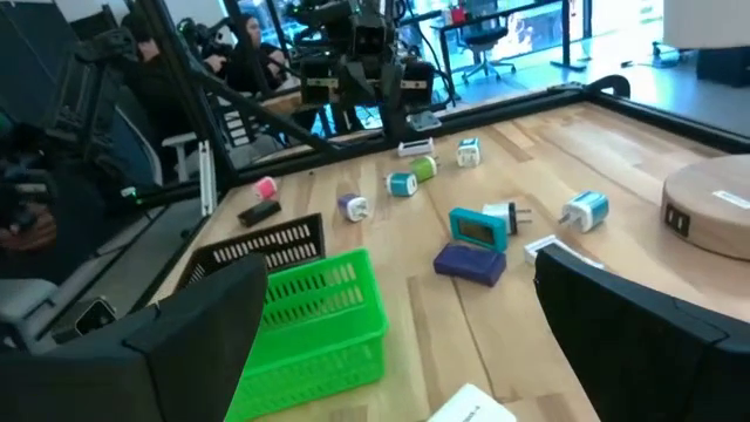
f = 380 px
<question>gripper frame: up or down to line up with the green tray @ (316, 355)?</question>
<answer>down</answer>
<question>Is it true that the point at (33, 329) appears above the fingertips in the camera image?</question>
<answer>nope</answer>
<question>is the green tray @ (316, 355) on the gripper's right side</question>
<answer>nope</answer>
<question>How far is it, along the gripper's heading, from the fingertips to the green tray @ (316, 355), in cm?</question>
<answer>11.6 cm</answer>
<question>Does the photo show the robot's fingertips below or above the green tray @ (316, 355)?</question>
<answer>above</answer>
